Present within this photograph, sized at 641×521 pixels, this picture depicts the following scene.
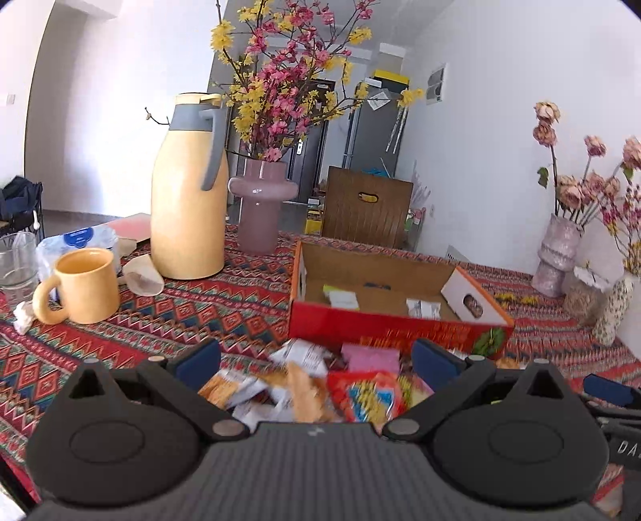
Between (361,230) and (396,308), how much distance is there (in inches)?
34.72

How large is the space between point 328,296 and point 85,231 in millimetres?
417

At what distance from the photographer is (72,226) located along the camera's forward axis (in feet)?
7.92

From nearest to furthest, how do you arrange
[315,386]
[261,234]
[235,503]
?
1. [235,503]
2. [315,386]
3. [261,234]

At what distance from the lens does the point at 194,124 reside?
0.40 meters

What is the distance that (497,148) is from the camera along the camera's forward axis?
4.056 feet

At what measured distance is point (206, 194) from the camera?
1.424 ft

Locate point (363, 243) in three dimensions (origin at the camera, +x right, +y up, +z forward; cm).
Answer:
(21.4, 11.0, 135.9)

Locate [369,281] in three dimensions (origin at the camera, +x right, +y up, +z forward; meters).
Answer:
(0.100, -0.028, 0.570)

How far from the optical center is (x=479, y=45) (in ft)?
4.25

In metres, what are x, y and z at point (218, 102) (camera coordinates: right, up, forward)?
(-0.155, 0.258, 0.400)

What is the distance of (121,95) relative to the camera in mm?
2146

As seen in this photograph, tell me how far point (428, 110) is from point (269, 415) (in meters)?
2.66

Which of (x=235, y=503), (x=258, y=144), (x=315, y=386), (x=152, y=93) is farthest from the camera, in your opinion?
(x=152, y=93)

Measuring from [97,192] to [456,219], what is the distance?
3372mm

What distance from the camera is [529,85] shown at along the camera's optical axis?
921 millimetres

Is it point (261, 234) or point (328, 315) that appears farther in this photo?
point (261, 234)

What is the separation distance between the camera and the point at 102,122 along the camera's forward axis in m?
2.23

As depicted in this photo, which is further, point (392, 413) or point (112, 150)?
point (112, 150)

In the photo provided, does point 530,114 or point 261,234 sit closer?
point 261,234

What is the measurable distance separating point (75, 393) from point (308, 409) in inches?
7.39

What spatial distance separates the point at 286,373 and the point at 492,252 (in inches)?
51.38

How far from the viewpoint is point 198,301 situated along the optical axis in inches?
16.53
